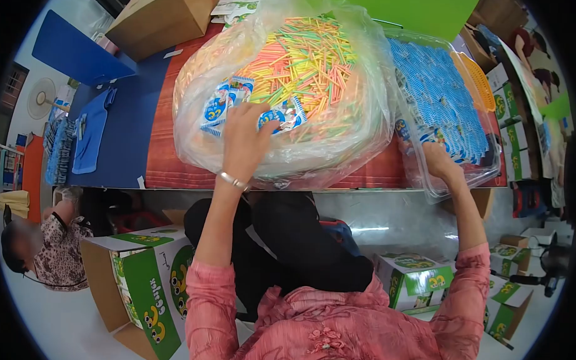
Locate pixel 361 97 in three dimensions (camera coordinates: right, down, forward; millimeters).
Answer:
(144, -160, 333)

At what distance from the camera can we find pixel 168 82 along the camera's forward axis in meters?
0.511

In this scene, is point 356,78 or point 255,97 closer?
point 356,78

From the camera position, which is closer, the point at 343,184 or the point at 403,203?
the point at 343,184

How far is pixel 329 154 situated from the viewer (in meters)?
0.332

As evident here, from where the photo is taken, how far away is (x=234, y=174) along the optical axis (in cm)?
26.5

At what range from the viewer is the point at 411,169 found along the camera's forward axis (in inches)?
16.85

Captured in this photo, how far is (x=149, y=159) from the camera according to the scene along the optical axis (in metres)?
0.488

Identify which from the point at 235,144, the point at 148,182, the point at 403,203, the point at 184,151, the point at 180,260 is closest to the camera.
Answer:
the point at 235,144

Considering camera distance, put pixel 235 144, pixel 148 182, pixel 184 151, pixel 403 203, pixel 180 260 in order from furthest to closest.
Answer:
pixel 403 203
pixel 148 182
pixel 180 260
pixel 184 151
pixel 235 144

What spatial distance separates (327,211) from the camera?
1.022 metres

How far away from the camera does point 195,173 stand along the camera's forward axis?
475 mm

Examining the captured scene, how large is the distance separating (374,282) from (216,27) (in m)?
0.953

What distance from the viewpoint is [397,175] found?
0.441m

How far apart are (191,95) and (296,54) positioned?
244mm

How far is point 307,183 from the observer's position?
393mm

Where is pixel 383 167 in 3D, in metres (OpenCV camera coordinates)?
(0.240, -0.032, 0.446)

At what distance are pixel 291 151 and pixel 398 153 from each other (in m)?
0.317

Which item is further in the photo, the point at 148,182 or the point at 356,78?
the point at 148,182

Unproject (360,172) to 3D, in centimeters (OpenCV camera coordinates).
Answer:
(17.7, -1.8, 44.6)

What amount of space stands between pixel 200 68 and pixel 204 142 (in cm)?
20.9

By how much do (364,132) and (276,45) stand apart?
11.28 inches

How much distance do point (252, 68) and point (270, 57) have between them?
0.045 metres
